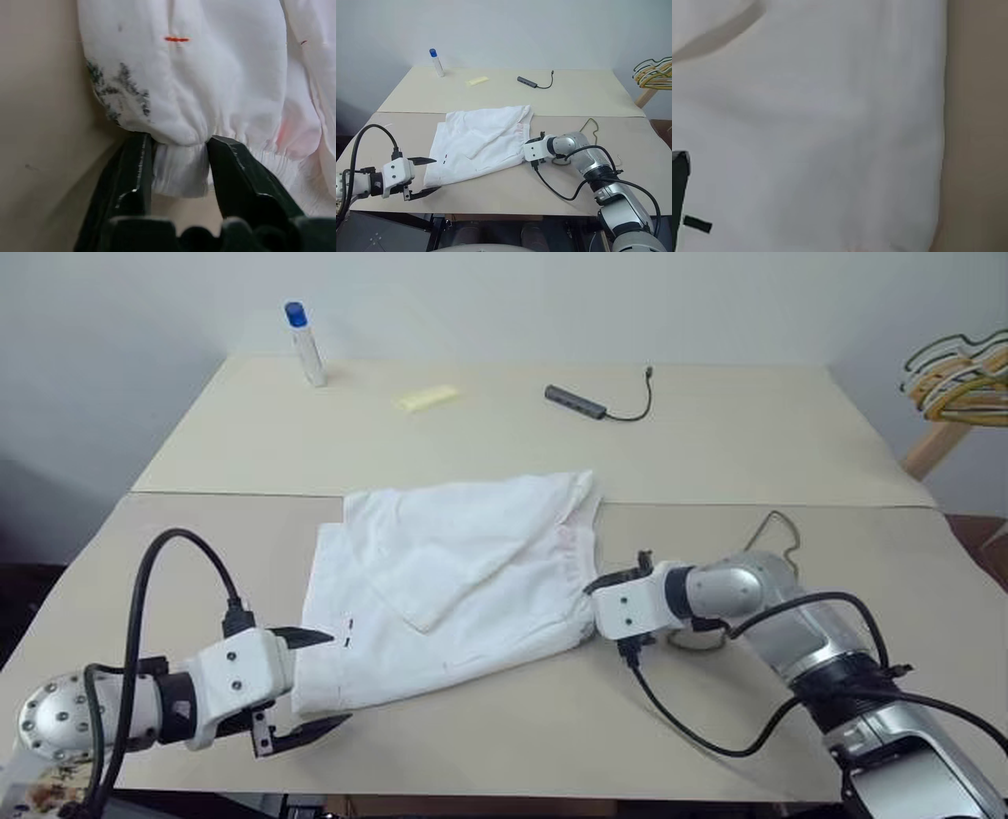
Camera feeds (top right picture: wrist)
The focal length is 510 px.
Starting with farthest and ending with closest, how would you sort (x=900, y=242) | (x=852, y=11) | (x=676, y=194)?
1. (x=852, y=11)
2. (x=900, y=242)
3. (x=676, y=194)

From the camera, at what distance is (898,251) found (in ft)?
0.457

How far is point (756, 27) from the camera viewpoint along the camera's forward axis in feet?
0.613

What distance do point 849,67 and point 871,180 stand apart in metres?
0.040

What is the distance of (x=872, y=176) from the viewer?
150 millimetres

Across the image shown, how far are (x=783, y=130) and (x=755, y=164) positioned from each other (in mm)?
14

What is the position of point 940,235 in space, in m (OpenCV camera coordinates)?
(0.028, 0.030, 0.142)

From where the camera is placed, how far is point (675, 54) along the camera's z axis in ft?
0.619

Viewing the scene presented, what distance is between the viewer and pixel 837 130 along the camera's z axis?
0.160 metres

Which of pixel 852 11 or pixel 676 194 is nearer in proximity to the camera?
pixel 676 194

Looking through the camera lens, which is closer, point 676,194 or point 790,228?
point 676,194

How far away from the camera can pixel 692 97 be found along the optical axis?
7.05 inches

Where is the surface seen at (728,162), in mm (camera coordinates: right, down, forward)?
(-37, 12, 165)

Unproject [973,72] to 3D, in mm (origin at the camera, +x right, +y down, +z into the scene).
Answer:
(40, -16, 156)

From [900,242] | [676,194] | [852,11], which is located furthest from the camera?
[852,11]

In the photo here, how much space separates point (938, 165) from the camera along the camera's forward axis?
14.6 cm

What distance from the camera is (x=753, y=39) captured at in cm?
18.4

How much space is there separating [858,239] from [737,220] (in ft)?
0.129

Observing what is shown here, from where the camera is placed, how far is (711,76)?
7.13 inches

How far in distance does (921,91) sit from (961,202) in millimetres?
36

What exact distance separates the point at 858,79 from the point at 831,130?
19mm

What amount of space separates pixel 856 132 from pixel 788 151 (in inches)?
0.87

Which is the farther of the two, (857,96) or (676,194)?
(857,96)
